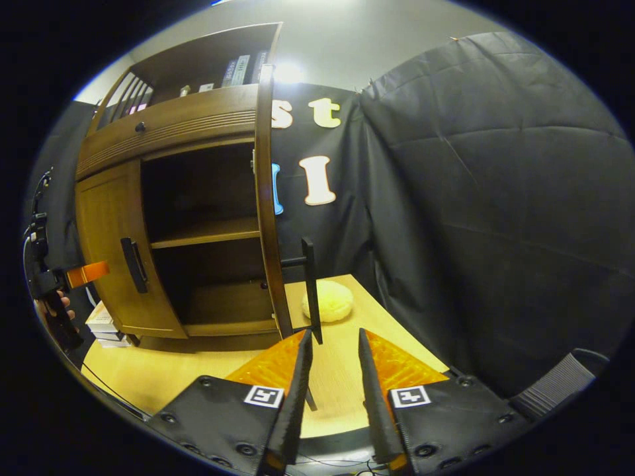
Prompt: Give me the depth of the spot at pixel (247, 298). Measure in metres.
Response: About 0.60m.

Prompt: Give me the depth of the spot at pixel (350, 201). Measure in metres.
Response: About 1.13m.

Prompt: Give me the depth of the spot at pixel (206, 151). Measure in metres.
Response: About 0.36m.

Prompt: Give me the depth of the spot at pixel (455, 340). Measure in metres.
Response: About 0.59m.

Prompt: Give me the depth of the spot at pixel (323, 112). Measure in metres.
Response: About 1.02m.

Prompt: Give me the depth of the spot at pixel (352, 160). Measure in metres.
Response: About 1.09m.

